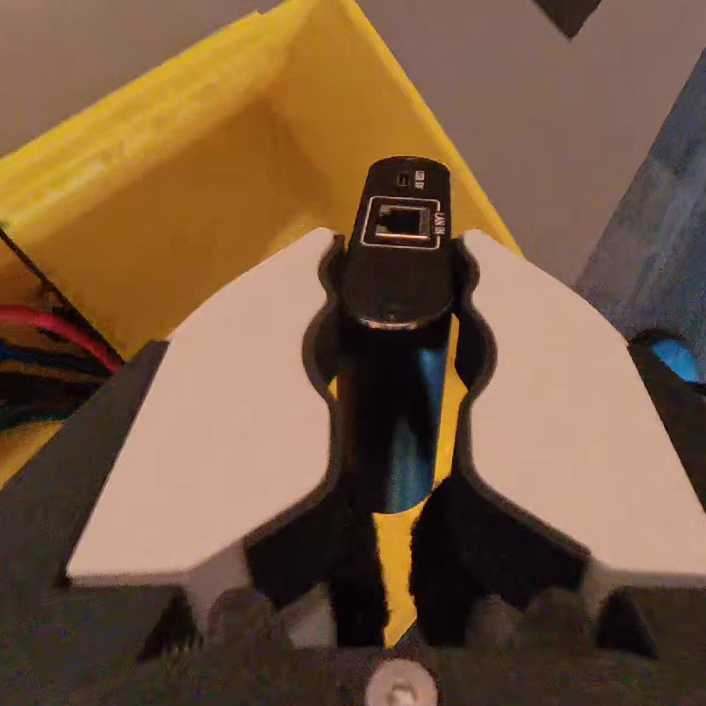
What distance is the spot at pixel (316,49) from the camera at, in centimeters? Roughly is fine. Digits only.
24
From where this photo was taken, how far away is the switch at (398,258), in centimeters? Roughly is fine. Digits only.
12
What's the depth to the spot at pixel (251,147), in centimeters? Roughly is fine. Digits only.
30
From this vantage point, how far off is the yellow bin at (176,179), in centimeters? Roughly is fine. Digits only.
29
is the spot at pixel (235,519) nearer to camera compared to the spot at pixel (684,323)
yes
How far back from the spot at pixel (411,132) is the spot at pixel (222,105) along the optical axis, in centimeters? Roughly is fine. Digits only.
4
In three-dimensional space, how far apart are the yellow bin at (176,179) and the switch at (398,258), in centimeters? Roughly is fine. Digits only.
20
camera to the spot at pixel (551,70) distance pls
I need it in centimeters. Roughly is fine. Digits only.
37
